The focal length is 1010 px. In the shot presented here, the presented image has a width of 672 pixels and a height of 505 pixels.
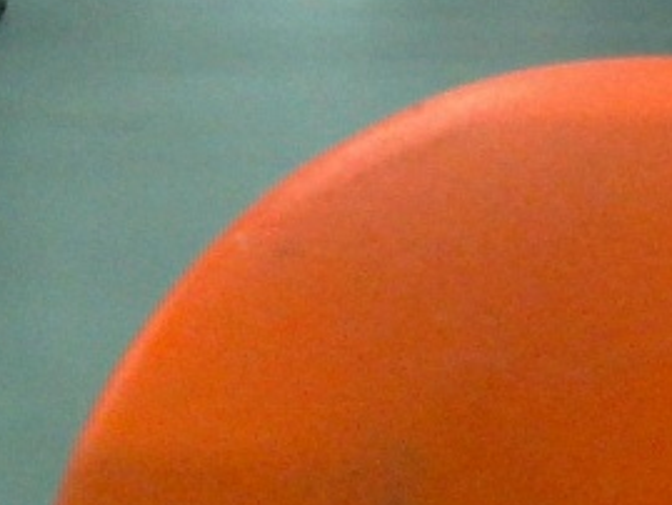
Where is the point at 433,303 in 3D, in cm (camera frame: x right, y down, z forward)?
(0.7, 0.4, 7.2)

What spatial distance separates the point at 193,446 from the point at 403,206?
23 mm

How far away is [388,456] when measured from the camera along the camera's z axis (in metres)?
0.07

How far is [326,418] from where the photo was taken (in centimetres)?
7.0

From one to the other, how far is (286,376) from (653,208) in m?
0.03

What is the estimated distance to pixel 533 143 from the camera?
78 millimetres

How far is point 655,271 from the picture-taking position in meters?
0.07

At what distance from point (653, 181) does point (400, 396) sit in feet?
0.08

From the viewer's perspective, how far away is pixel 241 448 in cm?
7.2

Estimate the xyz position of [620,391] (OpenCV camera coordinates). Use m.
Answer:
(0.019, 0.009, 0.066)

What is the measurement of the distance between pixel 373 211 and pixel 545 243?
0.045 ft

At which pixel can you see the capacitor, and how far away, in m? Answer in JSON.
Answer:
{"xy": [650, 448], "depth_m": 0.064}

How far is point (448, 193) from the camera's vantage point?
76 millimetres

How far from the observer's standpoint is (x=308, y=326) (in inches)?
2.91

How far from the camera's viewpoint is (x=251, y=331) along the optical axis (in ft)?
0.25
